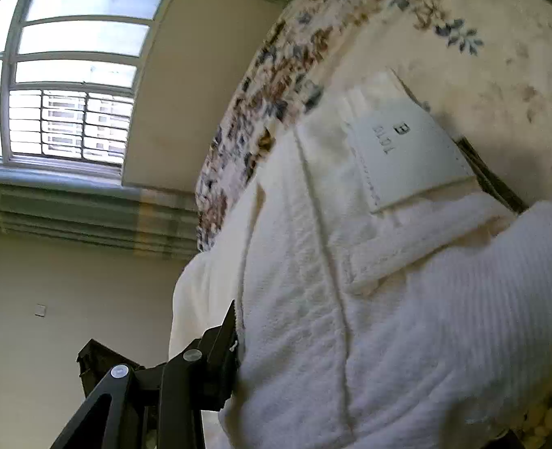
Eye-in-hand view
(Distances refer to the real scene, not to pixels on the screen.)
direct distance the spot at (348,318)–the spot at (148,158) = 1.57 m
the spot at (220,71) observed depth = 1.06 m
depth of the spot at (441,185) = 0.09 m
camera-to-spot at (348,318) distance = 0.08 m
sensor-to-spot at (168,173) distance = 1.47 m
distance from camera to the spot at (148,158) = 1.36 m
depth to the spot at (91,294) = 1.45 m
